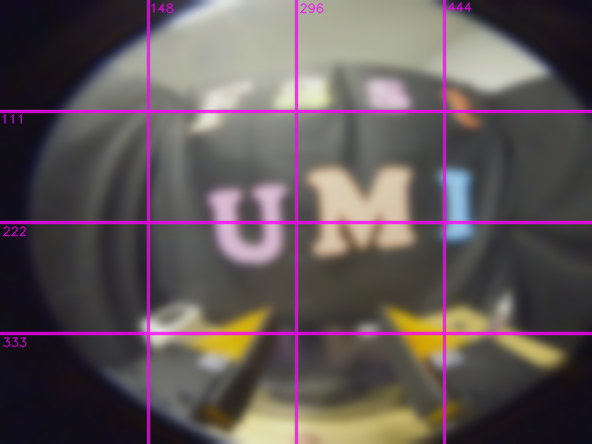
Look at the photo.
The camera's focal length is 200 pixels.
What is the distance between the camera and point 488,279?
About 56.8 centimeters.

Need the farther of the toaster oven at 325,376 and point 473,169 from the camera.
Point 473,169.

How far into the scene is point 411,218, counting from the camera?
About 60.4 centimeters.

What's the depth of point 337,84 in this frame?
About 62.1 centimeters.

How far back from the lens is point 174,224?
About 71.9 centimeters.

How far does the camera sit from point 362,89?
About 61.1 centimeters.

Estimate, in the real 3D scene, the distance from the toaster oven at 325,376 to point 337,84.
About 109.7 centimeters.

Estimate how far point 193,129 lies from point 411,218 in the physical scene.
About 97.2 centimeters.

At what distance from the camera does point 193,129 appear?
About 71.6 centimeters.

